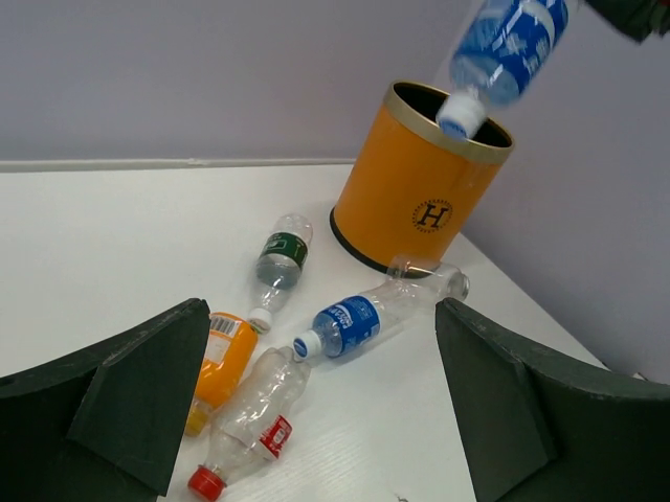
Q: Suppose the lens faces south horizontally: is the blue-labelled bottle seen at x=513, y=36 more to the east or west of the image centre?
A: West
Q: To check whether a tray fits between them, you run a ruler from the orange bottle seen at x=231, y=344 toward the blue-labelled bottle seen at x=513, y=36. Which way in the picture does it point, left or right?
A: Right
